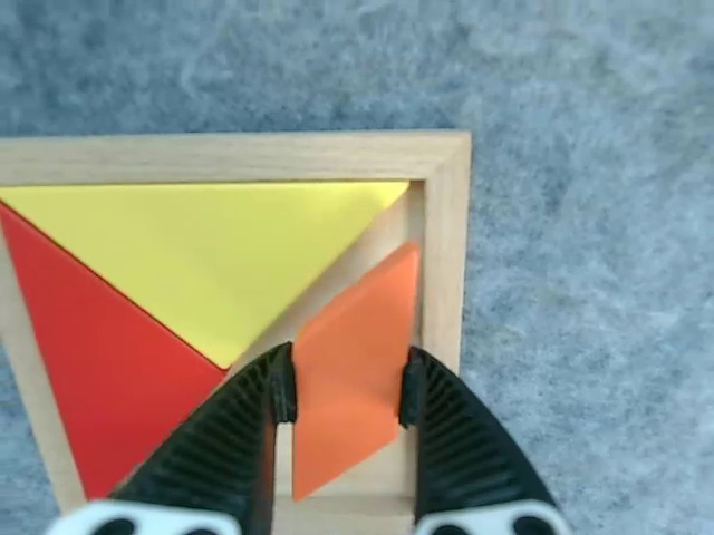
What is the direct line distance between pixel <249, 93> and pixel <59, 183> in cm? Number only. 4.9
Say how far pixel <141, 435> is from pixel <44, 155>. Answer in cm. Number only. 7.8
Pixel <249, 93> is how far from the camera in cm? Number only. 11.7
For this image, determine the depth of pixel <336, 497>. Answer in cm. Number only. 15.9
